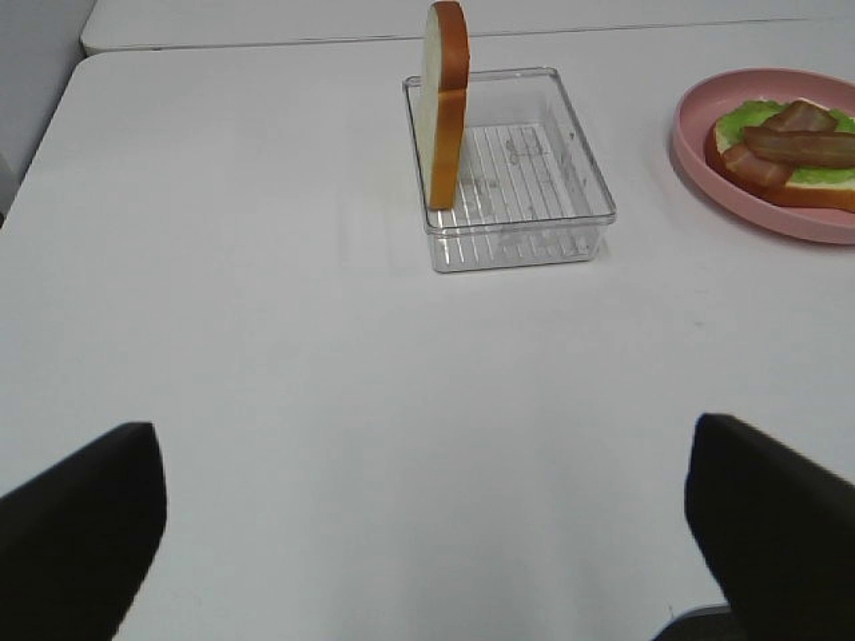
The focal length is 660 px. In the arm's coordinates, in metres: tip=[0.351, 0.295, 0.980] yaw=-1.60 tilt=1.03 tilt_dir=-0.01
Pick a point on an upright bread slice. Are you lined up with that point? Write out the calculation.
Upright bread slice: at (444, 100)
Where the gripper would land if it went straight down: below the image
Gap right in the image ≈ 0.014 m
Gap up in the image ≈ 0.335 m
Image right, in the arm's axes = (cos(yaw), sin(yaw)) = (cos(-1.60), sin(-1.60)) = (-0.029, -1.000)
Image up, in the arm's axes = (-sin(yaw), cos(yaw)) = (1.000, -0.029)
Move = gap right * image right + gap up * image up = 0.014 * (-0.029, -1.000) + 0.335 * (1.000, -0.029) = (0.335, -0.024) m
Goal = tip + move = (0.351, 0.295) + (0.335, -0.024) = (0.686, 0.271) m
Length of the move = sqrt(0.335^2 + (-0.024)^2) = 0.336 m
Lined up (within 0.02 m)? 0.336 >= 0.02, so no
